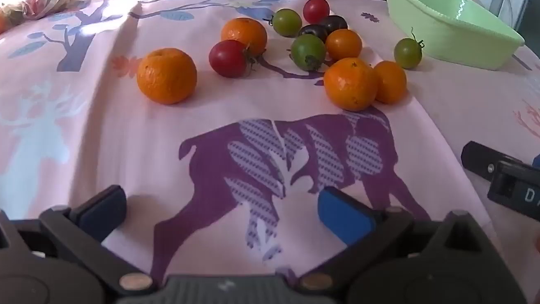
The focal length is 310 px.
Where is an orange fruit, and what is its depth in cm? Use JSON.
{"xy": [167, 76], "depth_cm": 18.8}
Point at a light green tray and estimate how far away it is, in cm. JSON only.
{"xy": [457, 29], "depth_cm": 23.0}
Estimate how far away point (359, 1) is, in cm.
39.1
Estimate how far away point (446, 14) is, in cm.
35.5
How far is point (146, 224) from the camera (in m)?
0.138
